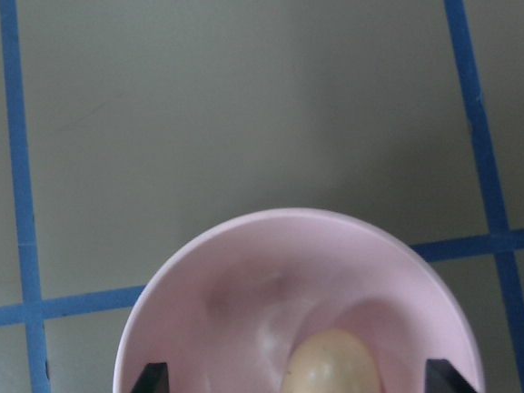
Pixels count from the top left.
With depth held fixed, what translation aligns the gripper with the bowl at column 241, row 274?
21 millimetres left / 30 millimetres up

With depth held fixed, what translation aligns the gripper with the egg at column 331, row 387?
17 millimetres right / 15 millimetres down

What's the camera's distance to the bowl at column 241, row 274?
around 190 millimetres

